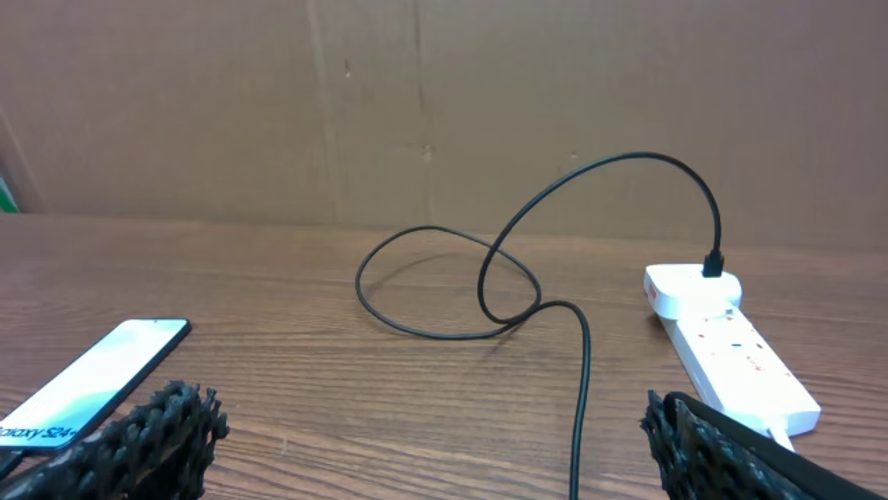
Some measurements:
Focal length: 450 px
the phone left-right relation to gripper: Left.
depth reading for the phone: 14 inches.
